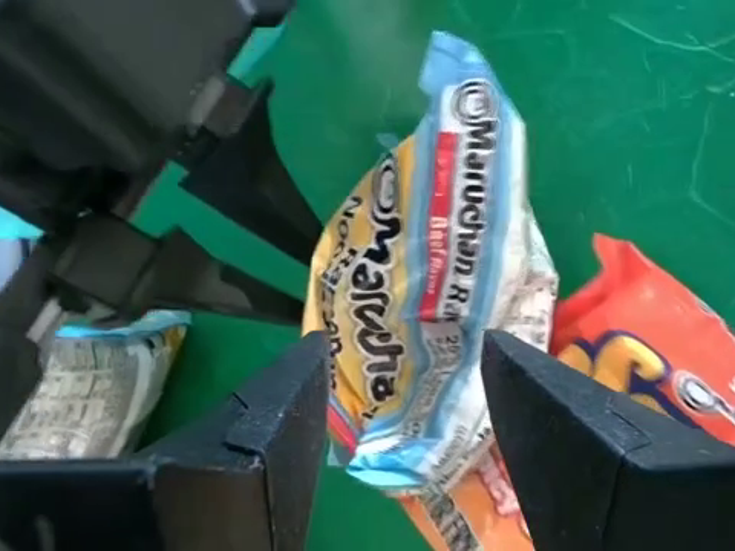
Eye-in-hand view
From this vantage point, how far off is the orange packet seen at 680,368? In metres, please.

about 0.122 metres

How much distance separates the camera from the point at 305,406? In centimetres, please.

about 8.2 centimetres

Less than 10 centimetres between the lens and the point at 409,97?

no

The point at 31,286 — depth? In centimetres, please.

about 13.3 centimetres

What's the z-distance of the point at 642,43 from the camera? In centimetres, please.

about 18.5 centimetres

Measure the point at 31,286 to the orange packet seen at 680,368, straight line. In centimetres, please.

about 16.9 centimetres

